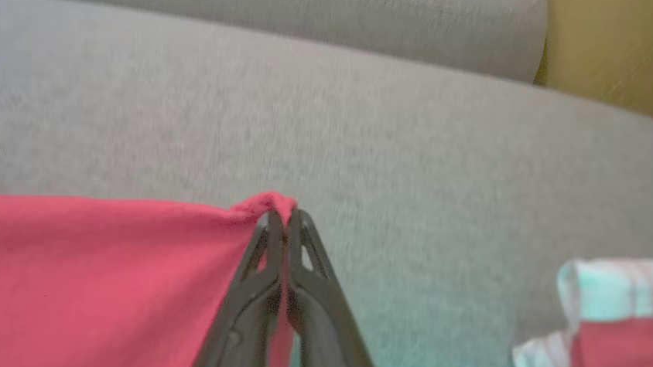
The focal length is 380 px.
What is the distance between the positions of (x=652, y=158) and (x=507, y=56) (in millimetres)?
166

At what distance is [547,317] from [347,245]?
7.2 centimetres

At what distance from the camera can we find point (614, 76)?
1.079 feet

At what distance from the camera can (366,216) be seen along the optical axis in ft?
0.480

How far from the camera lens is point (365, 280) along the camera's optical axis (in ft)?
0.431

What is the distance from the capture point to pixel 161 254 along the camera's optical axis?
124 mm

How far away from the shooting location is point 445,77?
21.9 cm

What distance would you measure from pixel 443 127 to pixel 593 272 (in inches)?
3.95

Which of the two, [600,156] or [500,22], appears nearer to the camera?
[600,156]

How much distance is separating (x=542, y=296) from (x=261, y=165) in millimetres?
113

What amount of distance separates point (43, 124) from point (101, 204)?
0.165ft

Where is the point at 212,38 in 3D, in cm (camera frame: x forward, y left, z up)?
(20.0, 6.1, 7.8)

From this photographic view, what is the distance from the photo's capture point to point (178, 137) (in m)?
0.151

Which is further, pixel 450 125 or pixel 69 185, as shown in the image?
pixel 450 125

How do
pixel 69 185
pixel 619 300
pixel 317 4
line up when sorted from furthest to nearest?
pixel 317 4 > pixel 69 185 > pixel 619 300

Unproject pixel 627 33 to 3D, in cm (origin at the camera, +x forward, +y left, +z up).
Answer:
(31.5, -23.0, 11.5)

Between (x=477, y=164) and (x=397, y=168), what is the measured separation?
3.8cm

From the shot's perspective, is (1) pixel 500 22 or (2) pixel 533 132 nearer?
(2) pixel 533 132

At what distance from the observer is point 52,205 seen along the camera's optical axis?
0.121m

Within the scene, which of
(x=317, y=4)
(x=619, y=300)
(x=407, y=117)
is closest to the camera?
(x=619, y=300)

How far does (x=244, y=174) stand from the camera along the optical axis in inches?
5.76

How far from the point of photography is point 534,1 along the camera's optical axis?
349mm

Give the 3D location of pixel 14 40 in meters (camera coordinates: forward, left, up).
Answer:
(0.172, 0.156, 0.072)
